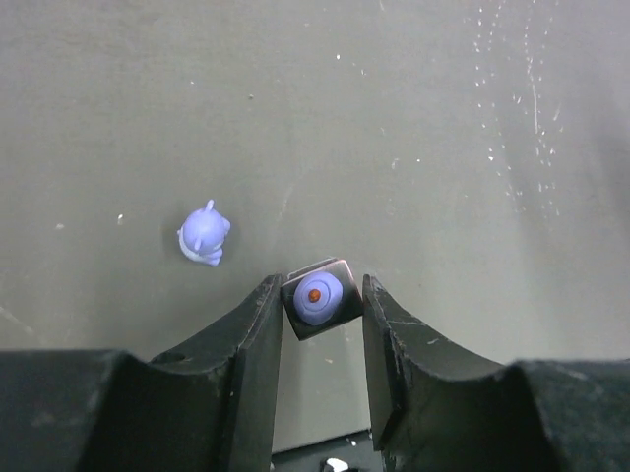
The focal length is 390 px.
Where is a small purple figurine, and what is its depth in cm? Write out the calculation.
Pixel: (204, 236)
Edge pixels: (183, 224), (226, 237)
Apparent size = sqrt((226 - 183)**2 + (237 - 224)**2) = 45 px
Actual size ~ 1.7 cm
Depth = focal length * actual size / apparent size = 390 * 1.7 / 45 = 14.7 cm
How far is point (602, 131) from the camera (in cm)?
28.7
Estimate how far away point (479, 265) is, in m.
0.216
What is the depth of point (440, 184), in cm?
21.9
